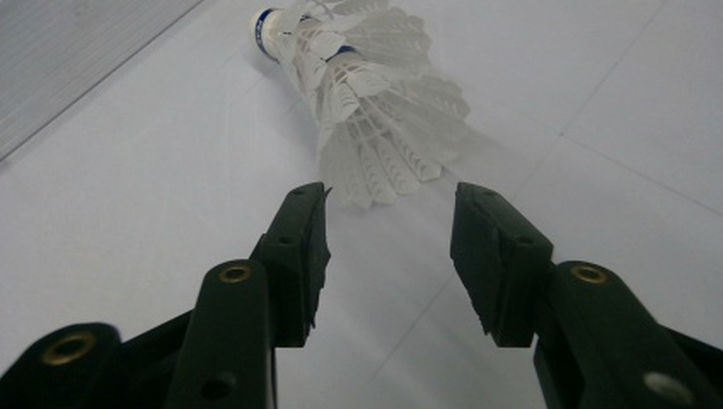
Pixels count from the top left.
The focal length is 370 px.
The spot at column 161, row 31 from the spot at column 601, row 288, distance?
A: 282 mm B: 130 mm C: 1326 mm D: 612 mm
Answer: A
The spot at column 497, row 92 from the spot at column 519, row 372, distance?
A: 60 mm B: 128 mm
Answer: B
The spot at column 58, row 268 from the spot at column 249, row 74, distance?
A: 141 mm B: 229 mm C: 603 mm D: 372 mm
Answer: A
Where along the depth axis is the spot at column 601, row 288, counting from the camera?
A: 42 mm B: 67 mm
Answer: B
